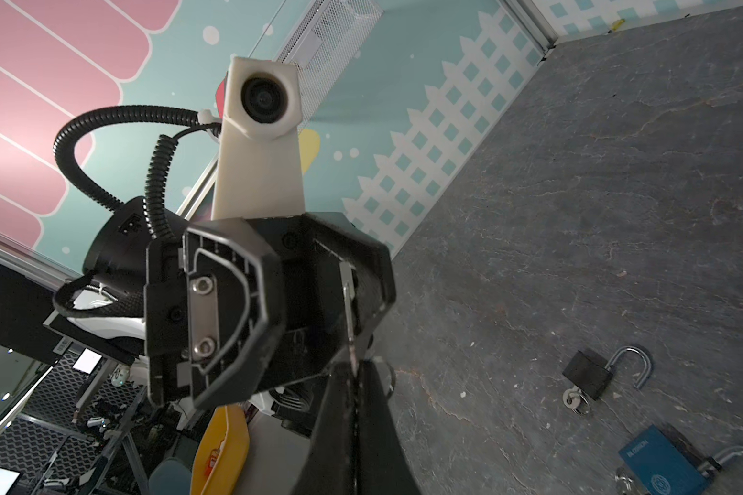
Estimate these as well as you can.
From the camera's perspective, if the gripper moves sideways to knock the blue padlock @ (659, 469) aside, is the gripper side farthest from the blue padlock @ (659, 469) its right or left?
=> left
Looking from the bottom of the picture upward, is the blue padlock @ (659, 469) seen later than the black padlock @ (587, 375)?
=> no
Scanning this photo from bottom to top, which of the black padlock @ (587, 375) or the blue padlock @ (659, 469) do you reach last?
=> the black padlock
